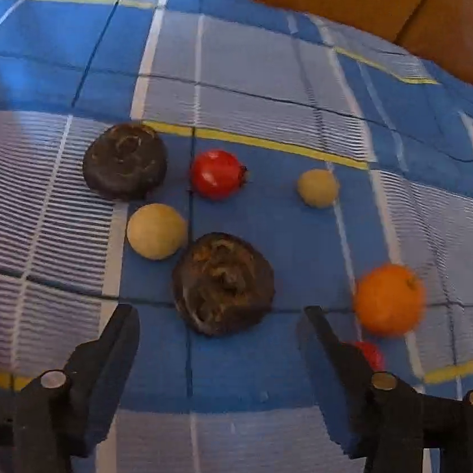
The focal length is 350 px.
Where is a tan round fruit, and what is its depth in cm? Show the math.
Pixel: (155, 230)
Endpoints: (135, 251), (176, 211)
Span in pixels = √((176 − 135)² + (251 − 211)²) = 57 px
Real span ≈ 2.7 cm
Depth = focal length × real span / span in pixels = 350 × 2.7 / 57 = 16.6 cm
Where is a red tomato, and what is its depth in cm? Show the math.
Pixel: (218, 174)
Endpoints: (196, 191), (235, 156)
Span in pixels = √((235 − 196)² + (191 − 156)²) = 52 px
Real span ≈ 2.8 cm
Depth = focal length × real span / span in pixels = 350 × 2.8 / 52 = 18.8 cm
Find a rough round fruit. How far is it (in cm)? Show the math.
Pixel: (221, 279)
Endpoints: (185, 322), (257, 250)
Span in pixels = √((257 − 185)² + (322 − 250)²) = 102 px
Real span ≈ 4.6 cm
Depth = focal length × real span / span in pixels = 350 × 4.6 / 102 = 15.8 cm
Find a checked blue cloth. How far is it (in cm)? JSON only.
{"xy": [218, 460], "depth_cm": 12.6}
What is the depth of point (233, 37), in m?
0.278
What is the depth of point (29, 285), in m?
0.137
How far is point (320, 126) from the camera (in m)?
0.248
